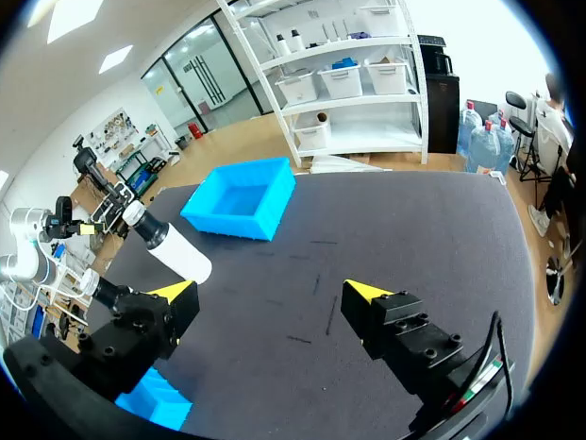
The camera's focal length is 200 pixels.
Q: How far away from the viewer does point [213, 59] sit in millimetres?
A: 2531 mm
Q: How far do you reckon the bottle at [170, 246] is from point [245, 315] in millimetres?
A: 165 mm
